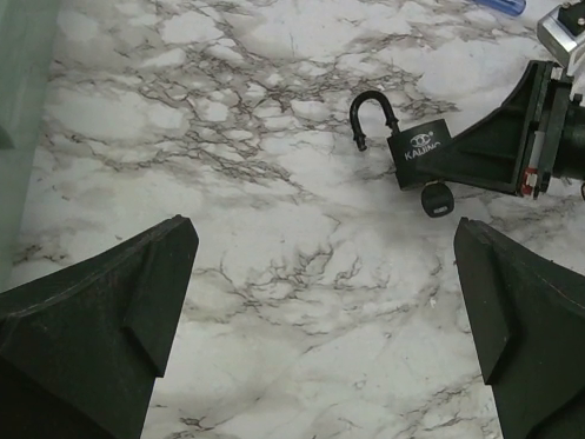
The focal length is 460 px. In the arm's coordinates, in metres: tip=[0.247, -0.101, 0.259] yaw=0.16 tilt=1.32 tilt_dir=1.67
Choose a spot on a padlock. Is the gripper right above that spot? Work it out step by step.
Padlock: pixel (421, 144)
Where the gripper would land: (261, 326)
Gap right in the image ≈ 0.117 m
Gap up in the image ≈ 0.142 m
Image right, in the arm's axes = (cos(yaw), sin(yaw)) = (cos(0.16), sin(0.16)) = (0.987, 0.159)
Image up, in the arm's axes = (-sin(yaw), cos(yaw)) = (-0.159, 0.987)
Move = gap right × image right + gap up × image up = 0.117 × (0.987, 0.159) + 0.142 × (-0.159, 0.987) = (0.093, 0.159) m
Goal = tip + move = (0.247, -0.101) + (0.093, 0.159) = (0.340, 0.058) m
Length of the move = √(0.093² + 0.159²) = 0.184 m
Lined up (within 0.02 m)? 0.184 ≥ 0.02, so no
